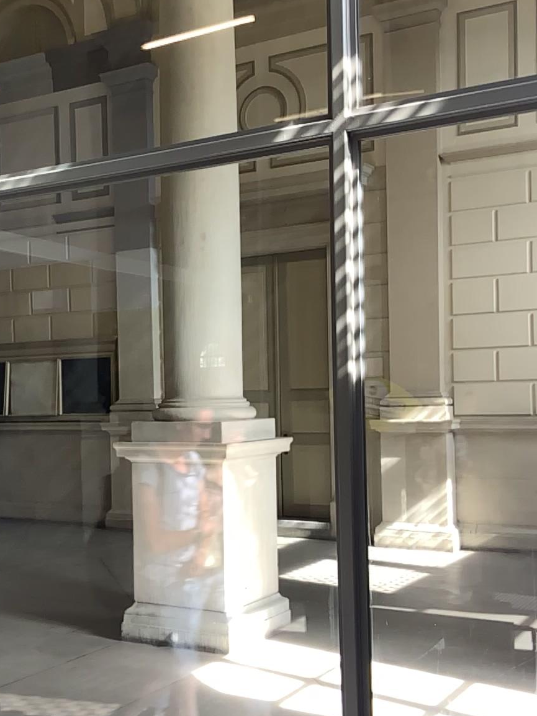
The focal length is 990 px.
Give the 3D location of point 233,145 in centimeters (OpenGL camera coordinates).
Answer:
(-10, 59, -276)

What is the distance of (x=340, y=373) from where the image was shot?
8.25ft

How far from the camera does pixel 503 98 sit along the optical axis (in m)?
2.42

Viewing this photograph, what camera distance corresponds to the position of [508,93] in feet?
7.95

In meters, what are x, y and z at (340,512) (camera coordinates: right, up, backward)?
(0.18, -0.39, -2.51)

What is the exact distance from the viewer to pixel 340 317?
8.21ft

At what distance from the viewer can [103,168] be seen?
2.96 metres

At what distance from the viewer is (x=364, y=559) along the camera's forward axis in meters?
2.55

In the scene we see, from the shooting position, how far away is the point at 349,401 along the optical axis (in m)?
2.52

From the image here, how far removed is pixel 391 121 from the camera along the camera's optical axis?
2572mm

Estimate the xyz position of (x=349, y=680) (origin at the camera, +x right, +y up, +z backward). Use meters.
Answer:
(0.21, -0.83, -2.57)

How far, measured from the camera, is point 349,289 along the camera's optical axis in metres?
2.52
